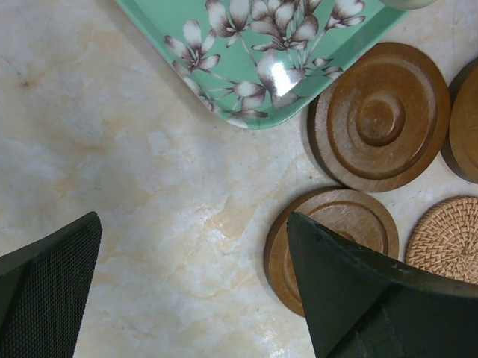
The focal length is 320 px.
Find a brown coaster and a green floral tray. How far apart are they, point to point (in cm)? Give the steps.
Brown coaster: pixel (380, 112), depth ≈ 23.7 cm
Green floral tray: pixel (257, 52), depth ≈ 22.1 cm
Gap in the image plane ≈ 10.2 cm
Depth gap = 23.7 - 22.1 = 1.6 cm
Total distance = sqrt(gap in the image plane^2 + depth gap^2) = sqrt(10.2^2 + 1.6^2) = 10.3 cm
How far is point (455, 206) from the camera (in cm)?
26.4
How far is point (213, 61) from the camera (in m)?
0.219
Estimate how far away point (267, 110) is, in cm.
22.7
